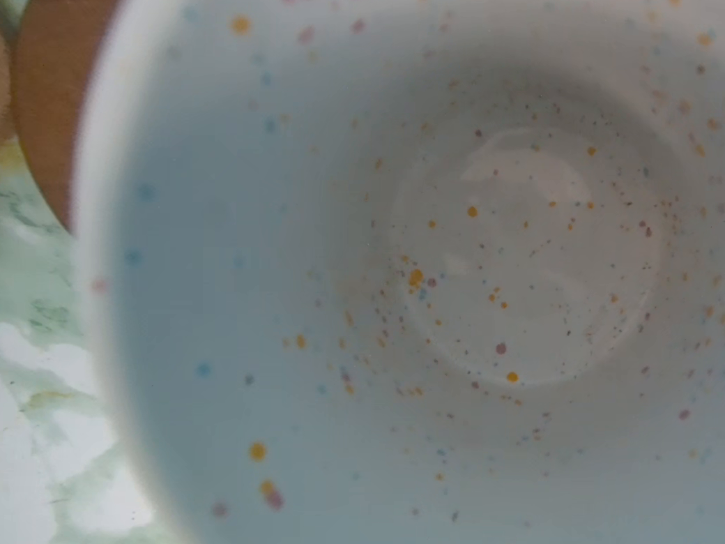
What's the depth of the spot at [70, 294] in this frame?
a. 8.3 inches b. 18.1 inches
a

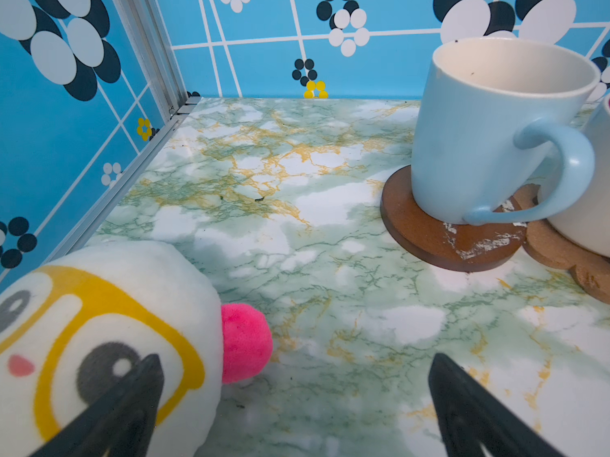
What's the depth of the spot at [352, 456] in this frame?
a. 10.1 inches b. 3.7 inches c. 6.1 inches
c

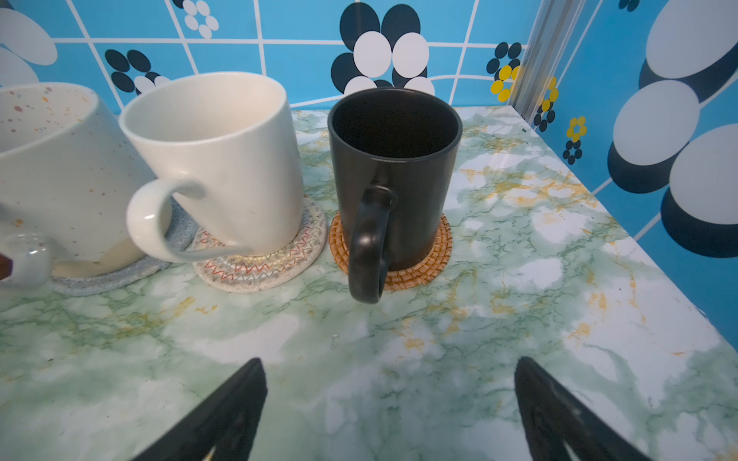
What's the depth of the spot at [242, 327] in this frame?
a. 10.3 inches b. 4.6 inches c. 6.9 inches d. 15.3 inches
c

